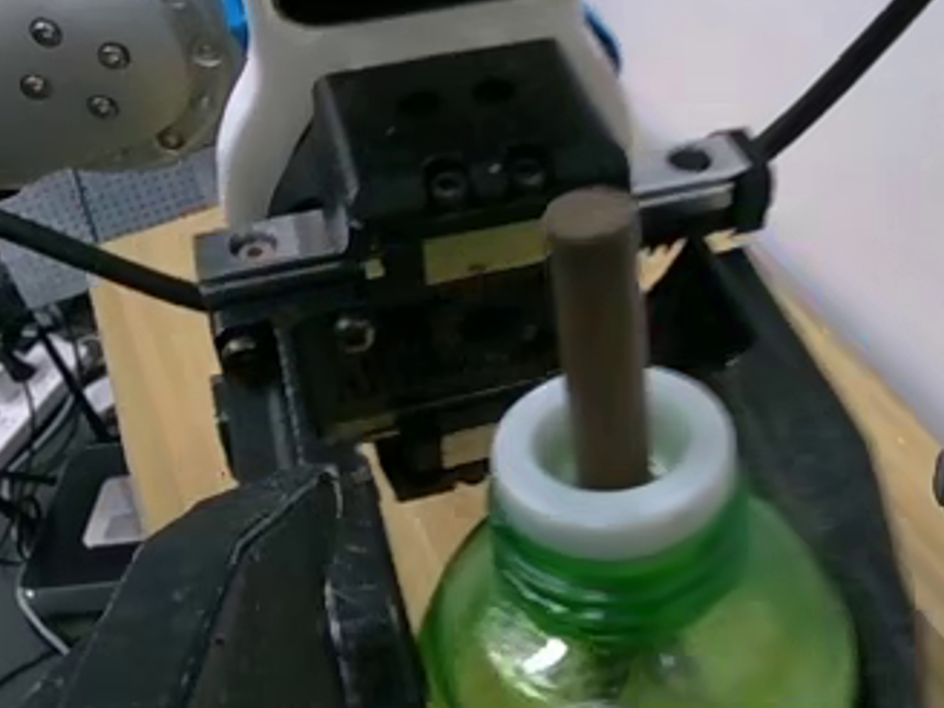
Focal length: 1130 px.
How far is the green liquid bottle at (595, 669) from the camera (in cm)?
11.0
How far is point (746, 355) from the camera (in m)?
0.154
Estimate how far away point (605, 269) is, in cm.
8.6
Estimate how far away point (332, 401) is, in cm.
15.0
